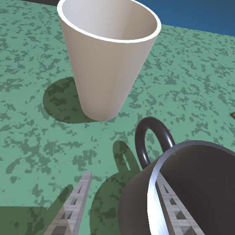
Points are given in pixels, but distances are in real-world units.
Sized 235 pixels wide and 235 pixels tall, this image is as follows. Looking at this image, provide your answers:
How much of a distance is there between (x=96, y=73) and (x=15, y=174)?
0.119m

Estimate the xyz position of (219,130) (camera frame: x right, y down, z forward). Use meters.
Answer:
(0.141, 0.018, 0.206)

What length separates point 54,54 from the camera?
236mm

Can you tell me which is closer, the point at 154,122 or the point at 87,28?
the point at 154,122

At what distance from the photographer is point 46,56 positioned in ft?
0.758

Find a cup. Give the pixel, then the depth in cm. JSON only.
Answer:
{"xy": [105, 57], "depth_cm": 9.8}

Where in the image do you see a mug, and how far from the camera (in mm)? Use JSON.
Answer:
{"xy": [188, 177], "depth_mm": 133}

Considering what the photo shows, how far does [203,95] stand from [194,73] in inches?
2.08

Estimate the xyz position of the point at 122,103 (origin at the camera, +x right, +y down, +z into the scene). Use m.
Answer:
(0.005, -0.015, 0.166)

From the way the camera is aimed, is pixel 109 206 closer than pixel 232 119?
Yes

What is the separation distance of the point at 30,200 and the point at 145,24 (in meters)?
0.181

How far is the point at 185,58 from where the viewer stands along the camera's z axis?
292 millimetres

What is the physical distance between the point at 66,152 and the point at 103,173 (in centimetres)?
4.4

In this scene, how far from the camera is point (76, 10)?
0.121 meters

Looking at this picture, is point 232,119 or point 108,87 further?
point 232,119

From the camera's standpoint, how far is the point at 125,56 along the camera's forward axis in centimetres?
9.8

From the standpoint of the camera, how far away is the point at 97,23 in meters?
0.142

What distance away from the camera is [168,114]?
0.207 meters

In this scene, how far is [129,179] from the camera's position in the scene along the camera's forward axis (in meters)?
0.151
